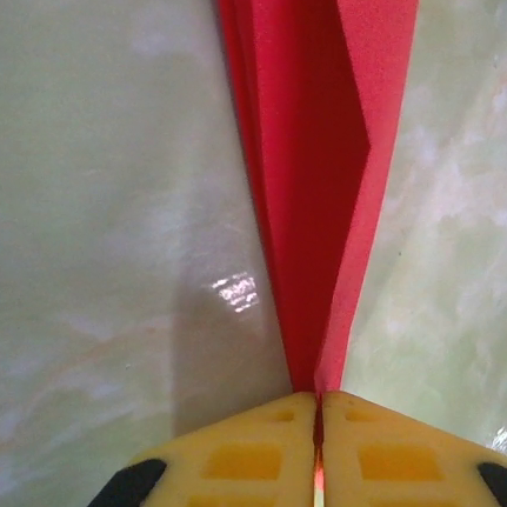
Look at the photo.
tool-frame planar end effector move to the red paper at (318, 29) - Left by 0.1 cm, up by 6.6 cm.
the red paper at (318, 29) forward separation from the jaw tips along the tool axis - 0.8 cm.
